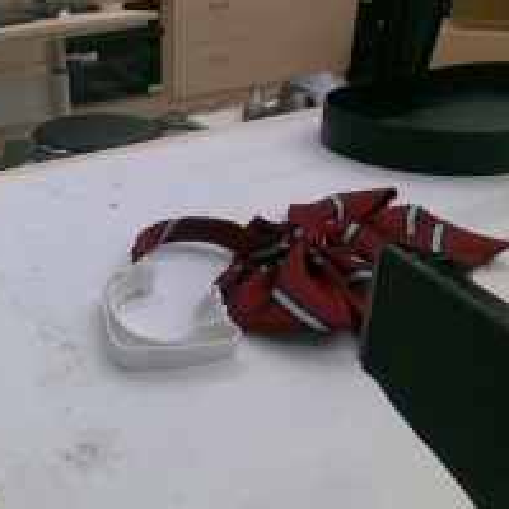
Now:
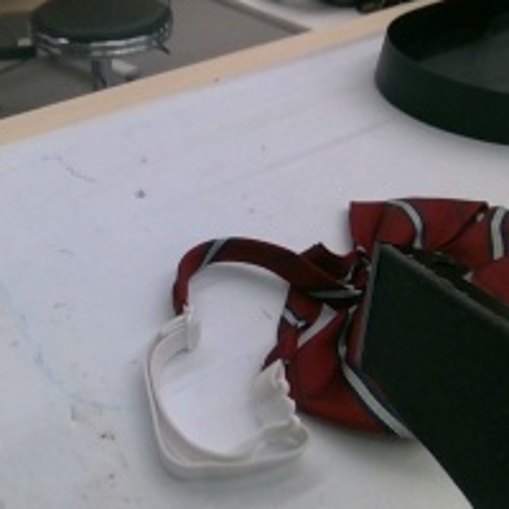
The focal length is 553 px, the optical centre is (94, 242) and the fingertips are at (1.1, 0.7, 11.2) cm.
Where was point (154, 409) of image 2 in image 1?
[109, 319]
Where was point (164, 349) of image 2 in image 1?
[120, 286]
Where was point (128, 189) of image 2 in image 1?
[102, 202]
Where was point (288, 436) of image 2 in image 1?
[221, 331]
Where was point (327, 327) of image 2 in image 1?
[263, 273]
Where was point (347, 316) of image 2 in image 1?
[279, 265]
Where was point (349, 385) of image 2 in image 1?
[276, 300]
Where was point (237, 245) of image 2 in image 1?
[190, 224]
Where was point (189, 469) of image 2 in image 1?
[134, 354]
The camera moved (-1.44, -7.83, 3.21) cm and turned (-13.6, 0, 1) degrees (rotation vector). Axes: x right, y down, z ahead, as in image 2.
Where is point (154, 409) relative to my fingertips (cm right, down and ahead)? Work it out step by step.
In image 1: (109, 319)
Lens distortion: small
With the camera's turn undone = (109, 319) rotated by (13.6, 0, -1) degrees = (109, 187)
Disparity in y = 187 - 409 = -222 px
Pixels from centre = 187 - 242 = -55 px
Depth = (focal length × move down - pixels from centre × move ahead) / disparity = (553 × (-7.83) - (-55) × 3.21) / (-222) = (-4329.99 - (-176.55)) / (-222) = -4153.44 / (-222) = 18.7 cm
Right of the camera = (x - centre x) × depth / focal length = (154 - 94) × 18.7 / 553 = 2.0 cm
Down from the camera = (y - centre y) × depth / focal length = (409 - 242) × 18.7 / 553 = 5.6 cm
Offset = (right, down, depth) - fingertips = (2.0, 5.6, 18.7) - (1.1, 0.7, 11.2) = (0.9, 4.9, 7.5) cm
Between the fingers? no
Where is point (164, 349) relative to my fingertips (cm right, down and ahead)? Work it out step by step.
In image 1: (120, 286)
Lens distortion: small
With the camera's turn undone = (120, 286) rotated by (13.6, 0, -1) degrees = (120, 153)
Disparity in y = 153 - 349 = -196 px
Pixels from centre = 153 - 242 = -89 px
Depth = (focal length × move down - pixels from centre × move ahead) / disparity = (553 × (-7.83) - (-89) × 3.21) / (-196) = (-4329.99 - (-285.69)) / (-196) = -4044.3 / (-196) = 20.6 cm
Right of the camera = (x - centre x) × depth / focal length = (164 - 94) × 20.6 / 553 = 2.6 cm
Down from the camera = (y - centre y) × depth / focal length = (349 - 242) × 20.6 / 553 = 4.0 cm
Offset = (right, down, depth) - fingertips = (2.6, 4.0, 20.6) - (1.1, 0.7, 11.2) = (1.5, 3.3, 9.4) cm
Between the fingers? no
